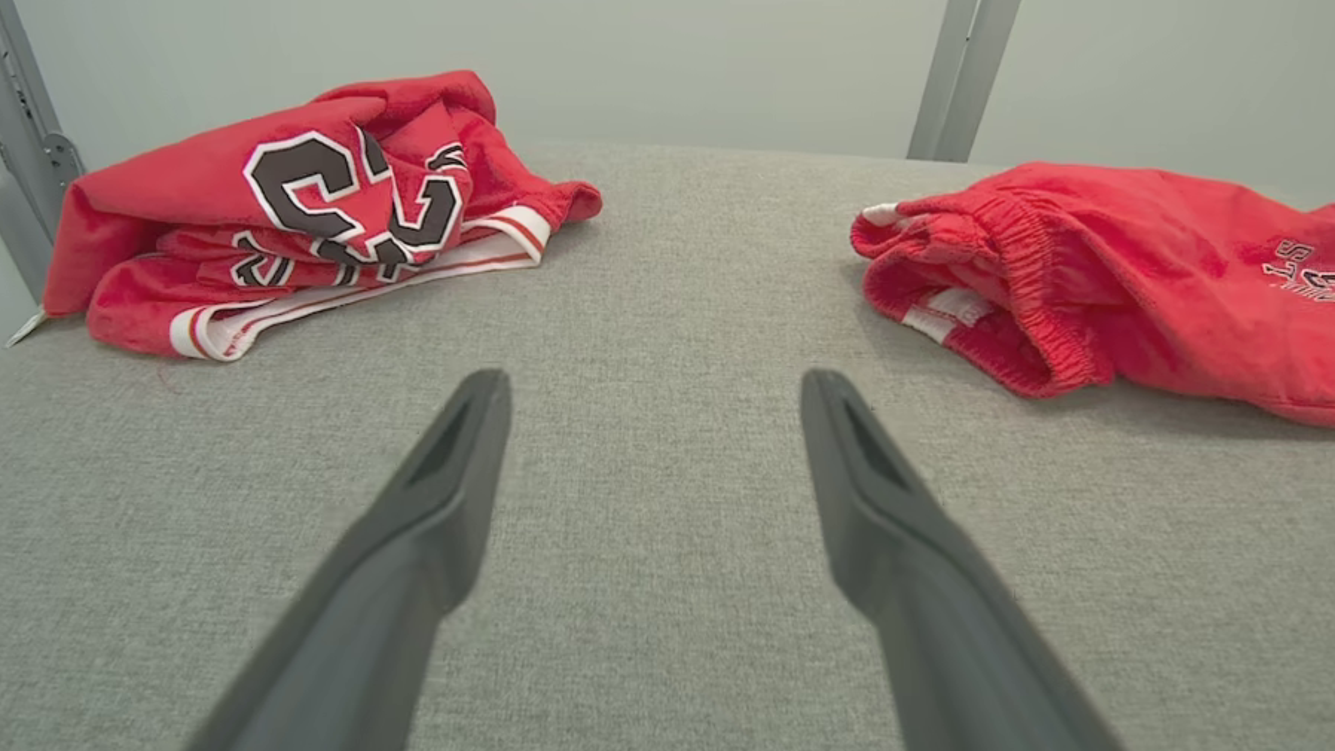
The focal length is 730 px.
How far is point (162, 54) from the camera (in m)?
0.769
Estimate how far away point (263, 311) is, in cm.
31.1
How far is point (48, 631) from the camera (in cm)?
20.7
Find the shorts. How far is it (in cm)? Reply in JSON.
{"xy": [1169, 287], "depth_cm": 26.6}
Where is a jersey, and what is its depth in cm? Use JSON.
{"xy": [277, 228], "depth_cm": 28.8}
